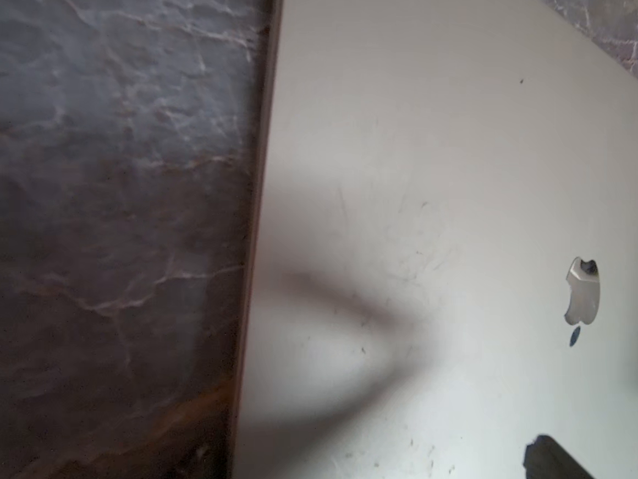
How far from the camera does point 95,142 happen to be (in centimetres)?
9.1

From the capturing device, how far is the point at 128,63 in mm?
93

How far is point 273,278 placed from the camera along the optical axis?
0.325 feet

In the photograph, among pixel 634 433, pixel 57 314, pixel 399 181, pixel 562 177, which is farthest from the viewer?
pixel 634 433

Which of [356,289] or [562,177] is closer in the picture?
[356,289]

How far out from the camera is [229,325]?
0.104m

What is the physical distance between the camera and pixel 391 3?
10.9 centimetres

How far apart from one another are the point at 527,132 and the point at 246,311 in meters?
0.119

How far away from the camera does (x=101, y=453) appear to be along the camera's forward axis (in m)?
0.093

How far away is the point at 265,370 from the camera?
0.098 m

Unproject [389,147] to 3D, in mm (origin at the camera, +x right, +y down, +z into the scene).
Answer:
(21, -25, 108)

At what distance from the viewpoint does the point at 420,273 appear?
11.4 cm

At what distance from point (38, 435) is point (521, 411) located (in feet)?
0.491

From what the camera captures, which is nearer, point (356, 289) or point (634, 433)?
point (356, 289)

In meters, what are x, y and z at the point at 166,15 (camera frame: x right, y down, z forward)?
(-0.035, -0.050, 0.096)

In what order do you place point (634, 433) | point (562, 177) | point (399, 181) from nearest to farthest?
point (399, 181) < point (562, 177) < point (634, 433)

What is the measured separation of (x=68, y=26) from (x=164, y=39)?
0.018 m

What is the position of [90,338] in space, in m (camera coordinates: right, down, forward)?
(-0.050, 0.021, 0.091)

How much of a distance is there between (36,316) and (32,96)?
0.043 meters

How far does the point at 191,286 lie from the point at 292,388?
36mm

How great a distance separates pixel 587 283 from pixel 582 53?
9.8 cm

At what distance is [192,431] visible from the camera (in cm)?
10.1

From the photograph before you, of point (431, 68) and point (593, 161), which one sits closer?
point (431, 68)
